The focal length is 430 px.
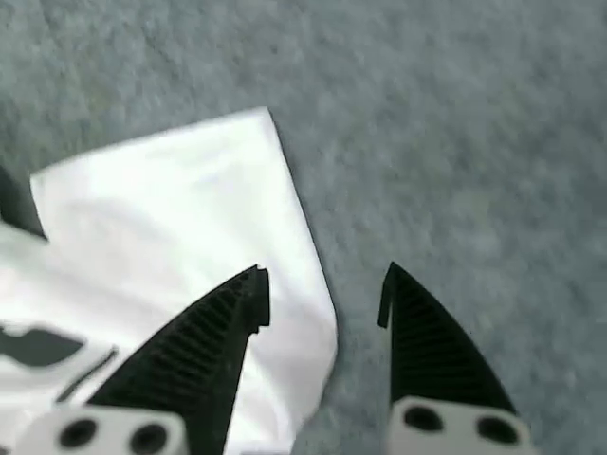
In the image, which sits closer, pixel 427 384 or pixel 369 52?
pixel 427 384

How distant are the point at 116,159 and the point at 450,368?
6.45 inches

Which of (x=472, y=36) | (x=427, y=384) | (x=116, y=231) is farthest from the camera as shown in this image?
(x=116, y=231)

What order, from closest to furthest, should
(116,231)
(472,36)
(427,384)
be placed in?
(427,384)
(472,36)
(116,231)

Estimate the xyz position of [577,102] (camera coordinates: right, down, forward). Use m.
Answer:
(0.112, -0.048, 0.173)

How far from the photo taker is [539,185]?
7.36 inches

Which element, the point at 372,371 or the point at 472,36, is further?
the point at 372,371

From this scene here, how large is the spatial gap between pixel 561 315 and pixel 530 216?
0.06 meters

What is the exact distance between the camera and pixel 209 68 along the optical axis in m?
0.18

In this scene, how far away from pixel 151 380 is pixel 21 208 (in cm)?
16.1

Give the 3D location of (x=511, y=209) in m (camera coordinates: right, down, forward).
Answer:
(0.095, -0.005, 0.192)

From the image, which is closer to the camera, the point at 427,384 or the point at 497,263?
the point at 427,384

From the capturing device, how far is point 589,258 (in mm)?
200

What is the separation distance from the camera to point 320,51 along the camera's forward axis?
0.17 m

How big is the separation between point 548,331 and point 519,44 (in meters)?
0.14

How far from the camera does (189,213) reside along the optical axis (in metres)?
0.20

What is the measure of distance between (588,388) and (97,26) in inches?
11.63

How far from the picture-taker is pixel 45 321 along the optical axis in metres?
0.22

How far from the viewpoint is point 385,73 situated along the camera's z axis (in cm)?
17.3

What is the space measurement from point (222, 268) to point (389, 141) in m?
0.10

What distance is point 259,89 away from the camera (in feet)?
0.59

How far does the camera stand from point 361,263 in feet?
0.67

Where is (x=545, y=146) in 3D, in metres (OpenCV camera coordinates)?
(0.103, -0.031, 0.180)
